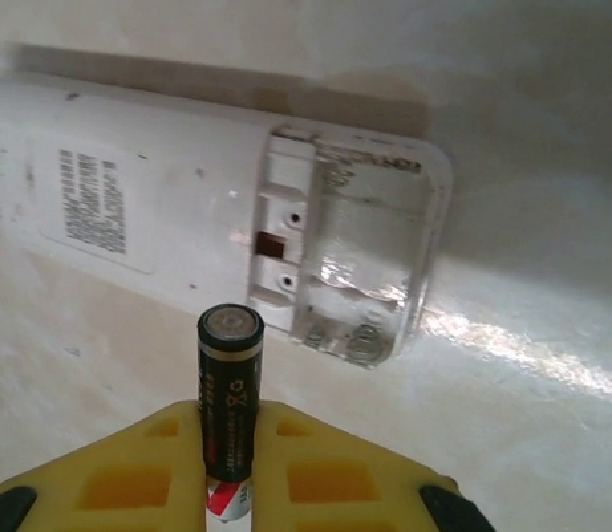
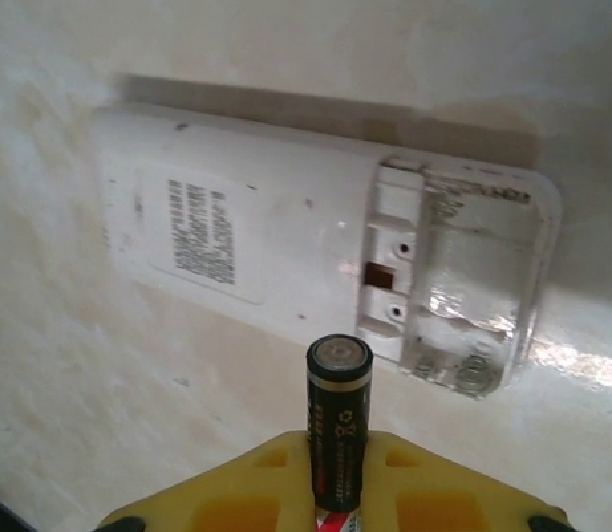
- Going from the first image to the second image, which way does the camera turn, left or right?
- Left.
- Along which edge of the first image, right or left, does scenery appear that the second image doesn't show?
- Right.
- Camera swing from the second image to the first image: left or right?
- Right.
